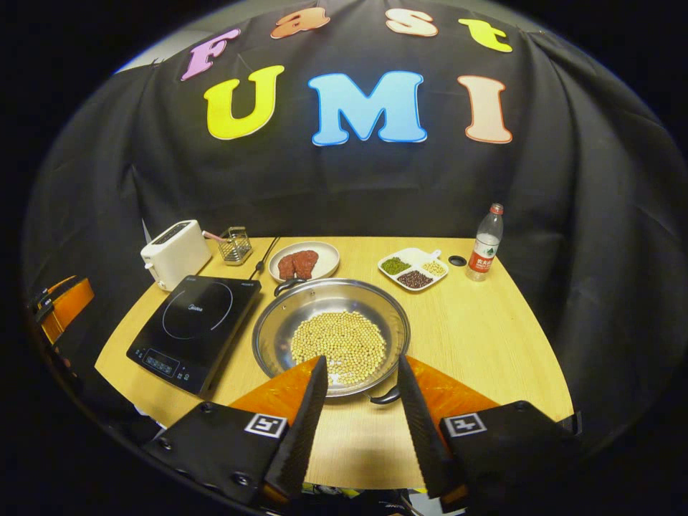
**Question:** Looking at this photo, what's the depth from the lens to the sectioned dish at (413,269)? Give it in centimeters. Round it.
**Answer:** approx. 58 centimeters

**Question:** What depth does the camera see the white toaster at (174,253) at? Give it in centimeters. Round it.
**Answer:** approx. 55 centimeters

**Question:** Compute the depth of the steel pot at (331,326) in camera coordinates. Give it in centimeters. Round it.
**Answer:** approx. 45 centimeters

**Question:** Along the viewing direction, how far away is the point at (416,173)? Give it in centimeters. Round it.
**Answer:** approx. 65 centimeters

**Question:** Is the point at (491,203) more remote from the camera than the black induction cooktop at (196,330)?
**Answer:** yes

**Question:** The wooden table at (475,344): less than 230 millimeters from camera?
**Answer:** no

